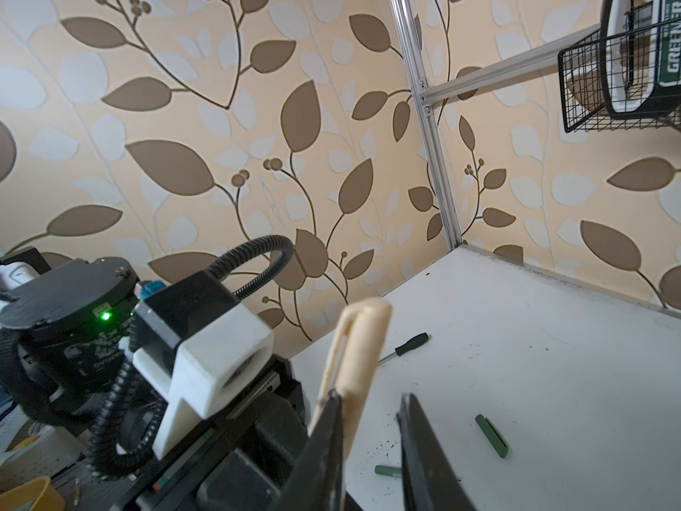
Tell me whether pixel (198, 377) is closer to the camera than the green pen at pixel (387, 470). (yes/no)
yes
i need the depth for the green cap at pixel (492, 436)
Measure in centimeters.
approximately 38.2 centimeters
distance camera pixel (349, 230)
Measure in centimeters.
approximately 79.3 centimeters
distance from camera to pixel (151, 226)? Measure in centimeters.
approximately 64.2 centimeters
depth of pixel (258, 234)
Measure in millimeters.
approximately 717 millimeters
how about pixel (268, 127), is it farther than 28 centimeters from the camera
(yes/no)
yes
